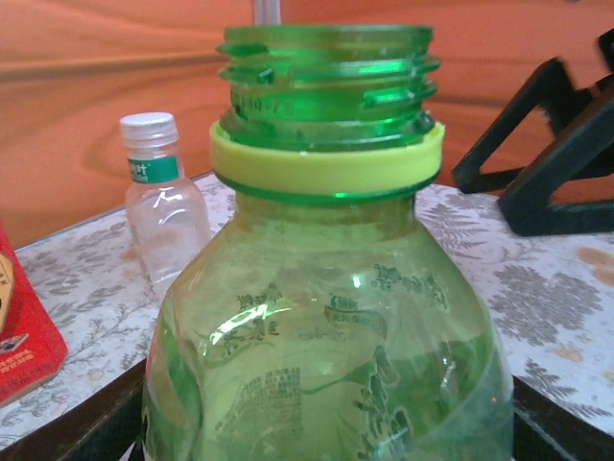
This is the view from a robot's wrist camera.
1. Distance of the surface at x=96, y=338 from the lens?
It's 30 cm away.
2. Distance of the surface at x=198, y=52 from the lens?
It's 61 cm away.
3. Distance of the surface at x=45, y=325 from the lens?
It's 25 cm away.
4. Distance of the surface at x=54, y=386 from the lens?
It's 26 cm away.
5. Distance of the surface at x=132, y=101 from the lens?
It's 55 cm away.
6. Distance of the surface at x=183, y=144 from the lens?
It's 64 cm away.
